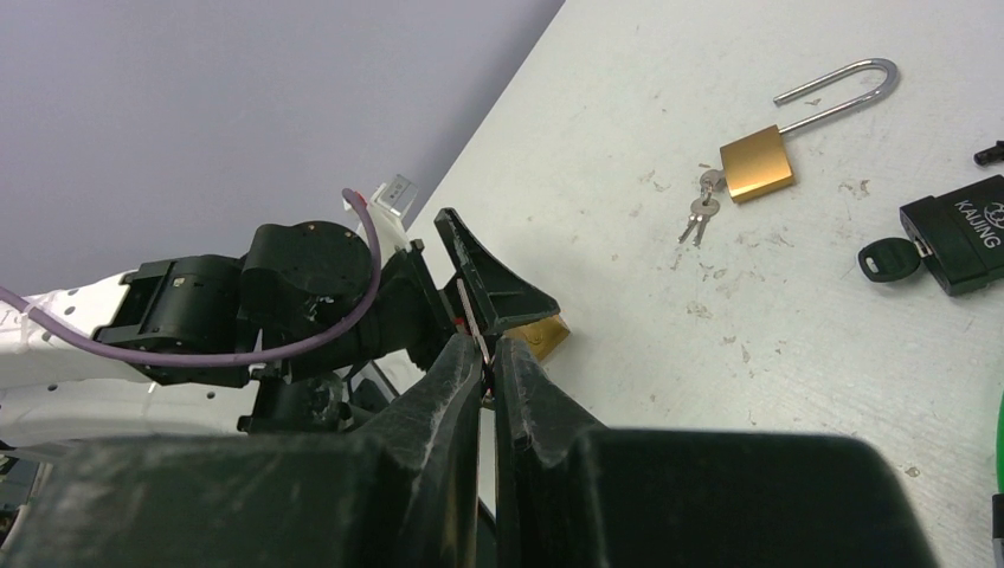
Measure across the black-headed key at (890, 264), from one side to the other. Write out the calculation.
True span ≈ 2.5 cm
Edge pixels: (882, 239), (896, 280)
Span in pixels = √((896 − 882)² + (280 − 239)²) = 43 px
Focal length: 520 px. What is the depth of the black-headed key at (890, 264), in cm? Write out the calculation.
Depth = focal length × true span ÷ span in pixels = 520 × 2.5 ÷ 43 = 30.2 cm
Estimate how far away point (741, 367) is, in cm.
34.5
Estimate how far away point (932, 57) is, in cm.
35.9
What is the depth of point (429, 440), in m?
0.073
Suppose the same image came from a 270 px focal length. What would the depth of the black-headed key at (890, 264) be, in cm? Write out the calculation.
Depth = focal length × true span ÷ span in pixels = 270 × 2.5 ÷ 43 = 15.7 cm
